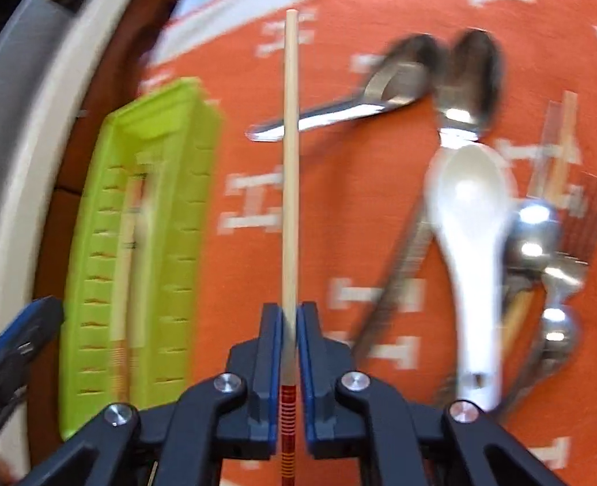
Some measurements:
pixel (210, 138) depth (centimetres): 25.1
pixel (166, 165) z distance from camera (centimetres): 21.0
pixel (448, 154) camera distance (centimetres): 15.0
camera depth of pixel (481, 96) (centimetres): 15.6
